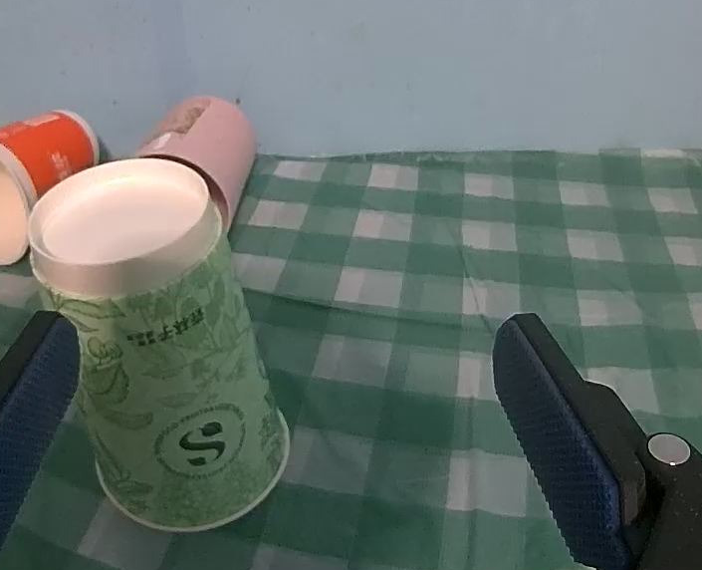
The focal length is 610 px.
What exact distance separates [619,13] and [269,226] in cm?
28.7

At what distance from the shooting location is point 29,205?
0.334m

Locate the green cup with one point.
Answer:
(178, 363)

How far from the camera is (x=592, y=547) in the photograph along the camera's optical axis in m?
0.077

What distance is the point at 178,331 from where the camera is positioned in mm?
177

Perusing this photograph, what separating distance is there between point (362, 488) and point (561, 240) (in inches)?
8.27

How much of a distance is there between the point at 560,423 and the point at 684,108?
424 mm

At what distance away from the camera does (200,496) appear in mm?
222

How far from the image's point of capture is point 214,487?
22.2 cm

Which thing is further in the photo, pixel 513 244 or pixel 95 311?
pixel 513 244

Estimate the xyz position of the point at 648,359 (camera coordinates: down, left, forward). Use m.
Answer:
(0.045, -0.155, 0.296)

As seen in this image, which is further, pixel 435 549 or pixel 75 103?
pixel 75 103

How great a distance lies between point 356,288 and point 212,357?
165mm

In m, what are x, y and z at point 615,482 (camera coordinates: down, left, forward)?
(0.028, -0.036, 0.075)

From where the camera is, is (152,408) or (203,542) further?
(203,542)

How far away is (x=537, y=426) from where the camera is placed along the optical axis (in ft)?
0.330

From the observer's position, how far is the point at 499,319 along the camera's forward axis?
325mm

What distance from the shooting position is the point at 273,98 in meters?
0.433
